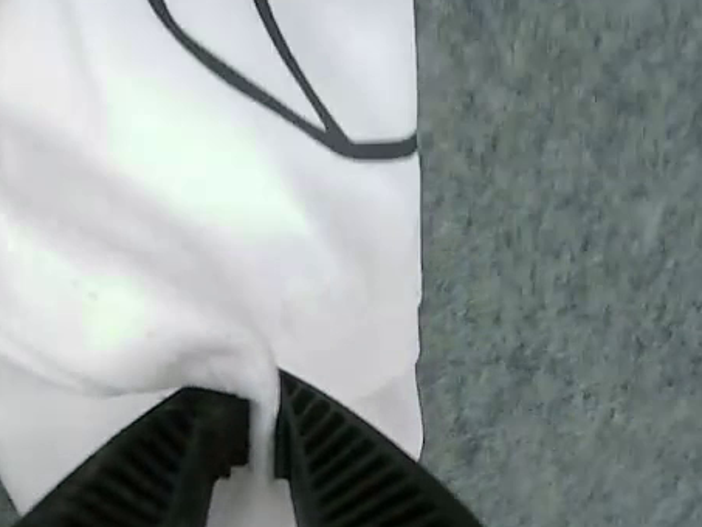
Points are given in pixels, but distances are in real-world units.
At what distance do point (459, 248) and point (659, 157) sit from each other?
73 mm

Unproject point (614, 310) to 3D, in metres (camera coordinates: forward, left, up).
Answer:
(0.229, -0.082, -0.015)

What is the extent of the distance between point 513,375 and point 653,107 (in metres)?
0.089

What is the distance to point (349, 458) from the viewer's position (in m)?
0.106

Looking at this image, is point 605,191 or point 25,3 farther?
point 605,191

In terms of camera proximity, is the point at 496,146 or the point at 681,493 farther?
the point at 681,493

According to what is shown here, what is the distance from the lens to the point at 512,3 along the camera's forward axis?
184mm

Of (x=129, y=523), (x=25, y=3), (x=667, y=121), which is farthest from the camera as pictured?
(x=667, y=121)

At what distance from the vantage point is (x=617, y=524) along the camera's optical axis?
0.281 meters

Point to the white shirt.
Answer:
(121, 194)

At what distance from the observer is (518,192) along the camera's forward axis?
8.00 inches

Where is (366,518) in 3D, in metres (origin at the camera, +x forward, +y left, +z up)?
(0.094, -0.002, -0.034)

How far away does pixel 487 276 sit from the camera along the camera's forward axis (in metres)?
0.205

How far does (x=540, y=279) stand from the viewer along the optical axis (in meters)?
0.213

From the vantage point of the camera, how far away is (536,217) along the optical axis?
0.208 m

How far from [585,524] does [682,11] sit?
0.589 ft

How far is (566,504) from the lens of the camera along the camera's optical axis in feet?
0.846
